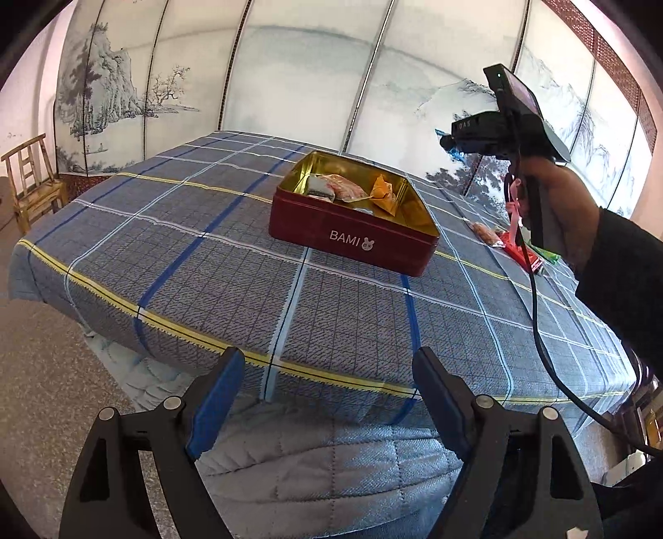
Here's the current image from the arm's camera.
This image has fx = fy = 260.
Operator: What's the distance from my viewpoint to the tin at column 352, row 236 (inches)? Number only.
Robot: 9.7
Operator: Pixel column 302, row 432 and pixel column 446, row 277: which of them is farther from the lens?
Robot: pixel column 446, row 277
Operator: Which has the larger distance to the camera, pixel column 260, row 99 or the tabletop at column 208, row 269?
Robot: pixel column 260, row 99
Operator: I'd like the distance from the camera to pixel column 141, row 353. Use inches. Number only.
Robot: 6.3
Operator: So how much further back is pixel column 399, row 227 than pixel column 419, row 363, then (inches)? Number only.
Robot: 5.2
